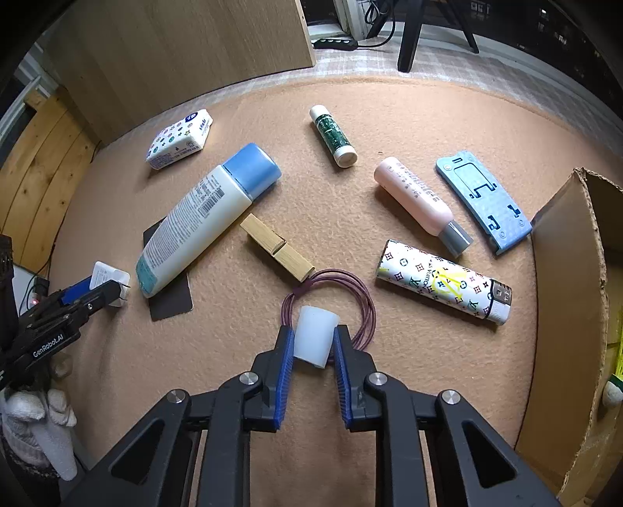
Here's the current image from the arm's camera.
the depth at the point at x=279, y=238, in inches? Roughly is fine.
It's roughly 6 in from the lens.
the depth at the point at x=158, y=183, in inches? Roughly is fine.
It's roughly 9 in from the lens.
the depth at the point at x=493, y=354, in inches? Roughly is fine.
It's roughly 4 in from the lens.
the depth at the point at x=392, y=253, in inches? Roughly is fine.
It's roughly 5 in from the lens.
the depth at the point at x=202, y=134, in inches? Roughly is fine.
It's roughly 8 in from the lens.
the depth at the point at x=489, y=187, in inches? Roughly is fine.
It's roughly 5 in from the lens.
